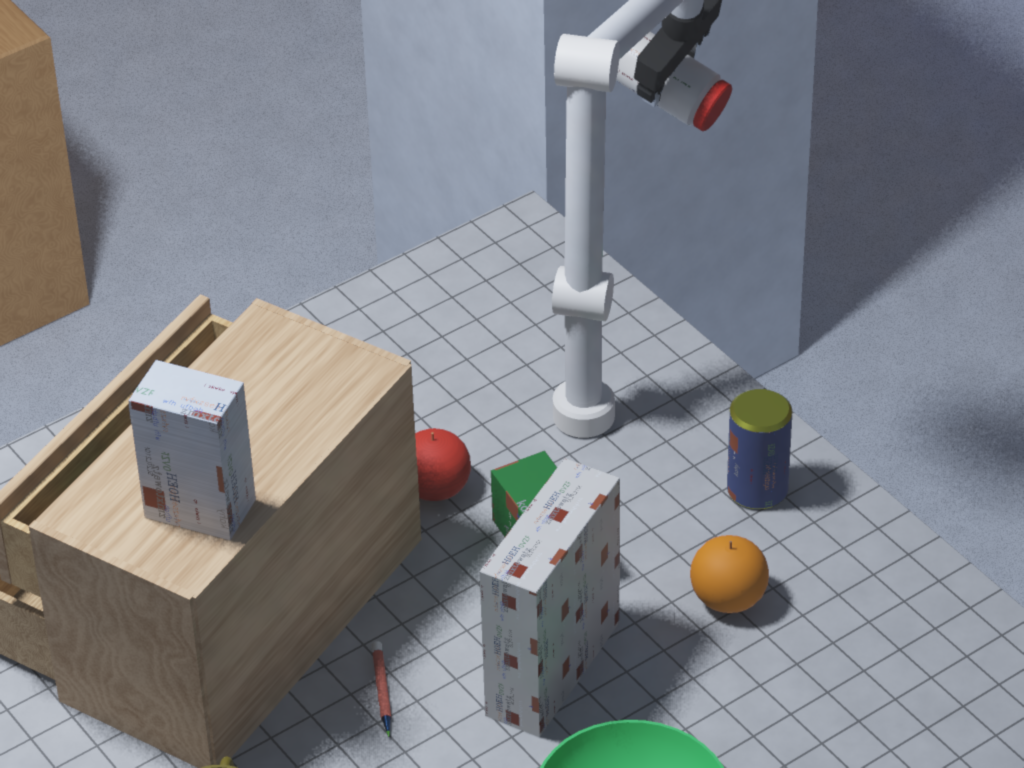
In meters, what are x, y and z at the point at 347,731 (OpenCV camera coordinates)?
(-0.165, 0.348, 3.213)

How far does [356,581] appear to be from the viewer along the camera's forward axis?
330.2 cm

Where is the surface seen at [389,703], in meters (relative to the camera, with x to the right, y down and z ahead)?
(-0.123, 0.322, 3.230)

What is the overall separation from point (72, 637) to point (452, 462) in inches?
18.65

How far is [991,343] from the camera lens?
4.850 m

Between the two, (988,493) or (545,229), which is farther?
(988,493)

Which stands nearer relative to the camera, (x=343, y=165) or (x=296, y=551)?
(x=296, y=551)

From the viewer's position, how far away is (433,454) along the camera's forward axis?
3402 millimetres

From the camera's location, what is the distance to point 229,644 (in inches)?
122.06

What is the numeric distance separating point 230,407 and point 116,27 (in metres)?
2.615

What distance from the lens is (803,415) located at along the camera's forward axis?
15.561 feet

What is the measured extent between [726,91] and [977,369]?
46.42 inches

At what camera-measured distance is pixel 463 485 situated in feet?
11.251

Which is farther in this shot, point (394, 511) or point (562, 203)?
point (562, 203)

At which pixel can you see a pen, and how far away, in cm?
(381, 685), 324.3 cm

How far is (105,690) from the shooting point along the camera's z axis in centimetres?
318.7

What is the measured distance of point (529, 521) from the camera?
312.9cm

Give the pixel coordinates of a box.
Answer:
[193, 449]

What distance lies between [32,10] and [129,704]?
8.434 ft
